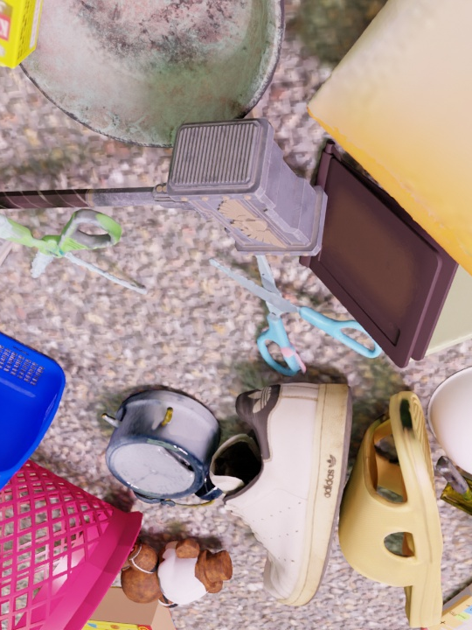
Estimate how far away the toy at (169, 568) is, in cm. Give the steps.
Edge pixels: (120, 578), (232, 566)
Actual size parallel to the image plane ≈ 10.7 cm
Size in pixels = √((232 - 120)² + (578 - 566)²) = 113 px
Focal length ≈ 800 px
Depth = focal length × actual size / size in pixels = 800 × 10.7 / 113 = 75.8 cm
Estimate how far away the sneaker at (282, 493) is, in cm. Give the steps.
Edge pixels: (300, 382), (277, 600)
Actual size parallel to the image plane ≈ 17.5 cm
Size in pixels = √((300 - 277)² + (600 - 382)²) = 219 px
Depth = focal length × actual size / size in pixels = 800 × 17.5 / 219 = 63.9 cm
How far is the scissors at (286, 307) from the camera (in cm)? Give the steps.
Edge pixels: (210, 259), (382, 352)
Actual size parallel to the image plane ≈ 13.4 cm
Size in pixels = √((382 - 210)² + (352 - 259)²) = 196 px
Depth = focal length × actual size / size in pixels = 800 × 13.4 / 196 = 54.7 cm
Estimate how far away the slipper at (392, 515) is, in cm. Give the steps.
Edge pixels: (395, 393), (424, 628)
Actual size parallel to the image plane ≈ 18.5 cm
Size in pixels = √((424 - 395)² + (628 - 393)²) = 237 px
Depth = focal length × actual size / size in pixels = 800 × 18.5 / 237 = 62.4 cm
